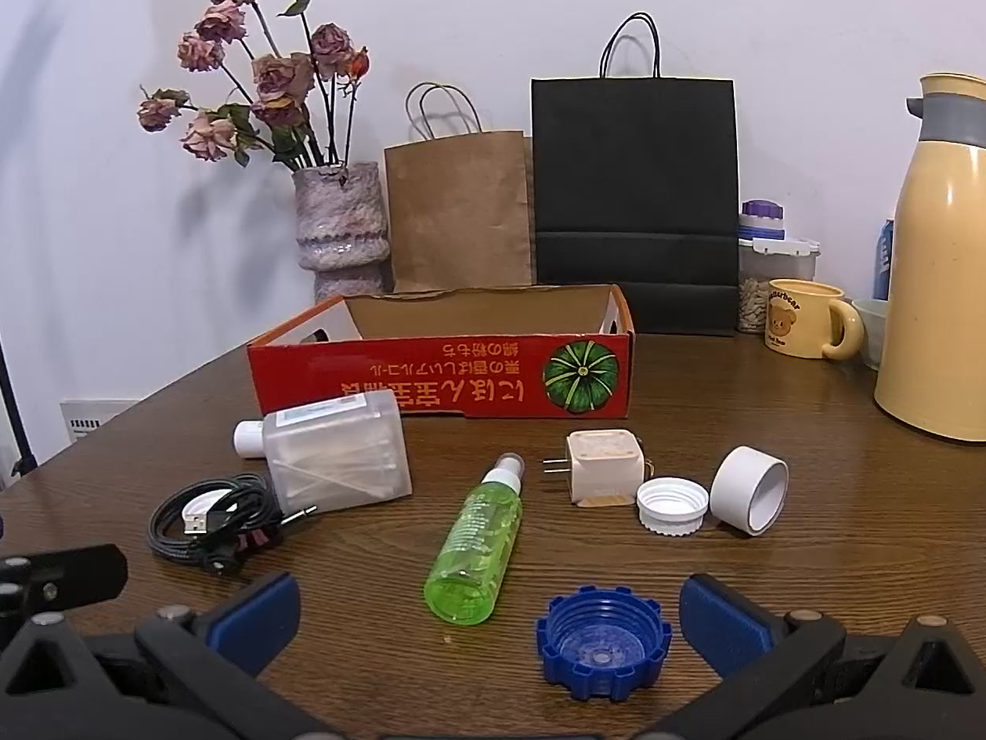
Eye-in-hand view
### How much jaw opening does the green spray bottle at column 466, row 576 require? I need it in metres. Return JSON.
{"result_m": 0.030}

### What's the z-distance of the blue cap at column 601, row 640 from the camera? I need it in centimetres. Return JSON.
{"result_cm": 22.4}

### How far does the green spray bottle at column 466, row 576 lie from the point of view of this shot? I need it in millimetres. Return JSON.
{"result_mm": 246}

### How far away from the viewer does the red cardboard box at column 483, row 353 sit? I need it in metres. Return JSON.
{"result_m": 0.450}

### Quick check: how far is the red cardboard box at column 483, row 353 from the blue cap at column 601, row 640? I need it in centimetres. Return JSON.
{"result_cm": 27.5}

